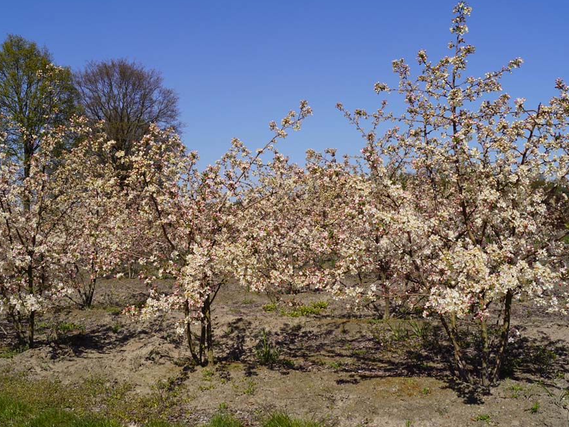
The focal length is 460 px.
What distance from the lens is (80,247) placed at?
9.49 m

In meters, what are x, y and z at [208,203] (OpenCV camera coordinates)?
(-1.26, -0.17, 7.69)

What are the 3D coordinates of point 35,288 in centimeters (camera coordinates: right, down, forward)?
(-508, 154, 929)

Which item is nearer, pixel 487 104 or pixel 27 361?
pixel 487 104

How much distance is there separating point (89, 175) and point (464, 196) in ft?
32.2

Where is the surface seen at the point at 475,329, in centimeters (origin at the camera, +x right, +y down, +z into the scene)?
(370, 225, 914)

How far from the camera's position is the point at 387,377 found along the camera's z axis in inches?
279

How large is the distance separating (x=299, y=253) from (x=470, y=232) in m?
4.71

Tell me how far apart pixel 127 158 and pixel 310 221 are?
6.06m

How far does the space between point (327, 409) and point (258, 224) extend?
2978mm

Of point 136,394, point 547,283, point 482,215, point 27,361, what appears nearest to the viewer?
point 547,283

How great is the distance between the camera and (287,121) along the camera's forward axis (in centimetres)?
752

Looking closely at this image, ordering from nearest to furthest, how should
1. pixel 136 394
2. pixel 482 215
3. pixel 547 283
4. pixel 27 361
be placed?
pixel 547 283, pixel 482 215, pixel 136 394, pixel 27 361

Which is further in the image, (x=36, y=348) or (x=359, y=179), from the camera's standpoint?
(x=36, y=348)

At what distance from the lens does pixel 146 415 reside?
6395mm

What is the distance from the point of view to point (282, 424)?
559cm

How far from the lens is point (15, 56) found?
1067 inches

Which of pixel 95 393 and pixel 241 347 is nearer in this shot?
pixel 95 393

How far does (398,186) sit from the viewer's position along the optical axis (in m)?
5.86

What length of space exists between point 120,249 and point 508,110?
252 inches

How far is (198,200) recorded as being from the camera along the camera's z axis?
289 inches

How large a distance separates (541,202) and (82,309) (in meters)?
11.2

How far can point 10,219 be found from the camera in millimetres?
8260
